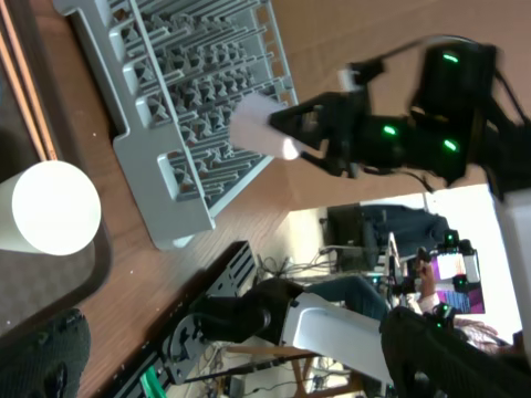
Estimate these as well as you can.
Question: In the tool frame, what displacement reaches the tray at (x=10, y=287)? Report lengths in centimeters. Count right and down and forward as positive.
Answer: [-20.0, 14.1, 18.2]

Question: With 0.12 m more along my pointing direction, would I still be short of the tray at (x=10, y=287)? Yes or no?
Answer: Yes.

